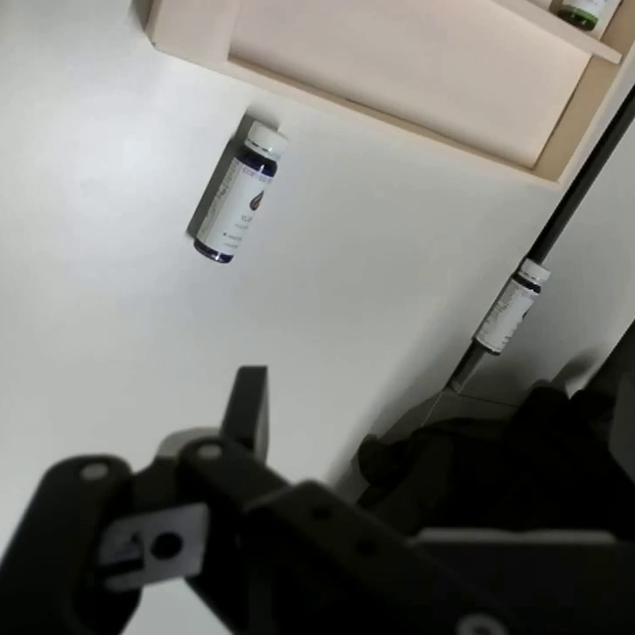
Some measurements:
- Exceeds 1 cm in width: the small white-labelled bottle at (251, 170)?
[a] Yes
[b] No
- [a]
- please estimate depth for the small white-labelled bottle at (251, 170)
[a] 17.6 cm
[b] 34.8 cm
- [b]
